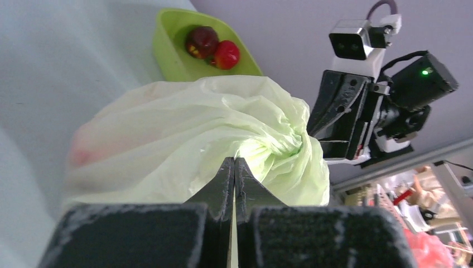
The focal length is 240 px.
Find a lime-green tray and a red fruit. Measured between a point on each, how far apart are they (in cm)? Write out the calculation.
Lime-green tray: at (183, 68), depth ≈ 44.3 cm
Red fruit: at (225, 58), depth ≈ 62.4 cm
Difference across the image ≈ 10.1 cm
Depth difference = 62.4 - 44.3 = 18.1 cm
Distance = √(difference across the image² + depth difference²) = √(10.1² + 18.1²) = 20.7 cm
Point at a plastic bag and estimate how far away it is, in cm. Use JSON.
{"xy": [249, 109], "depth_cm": 18.1}
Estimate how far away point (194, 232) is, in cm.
3.3
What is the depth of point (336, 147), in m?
0.293
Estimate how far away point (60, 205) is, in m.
0.290
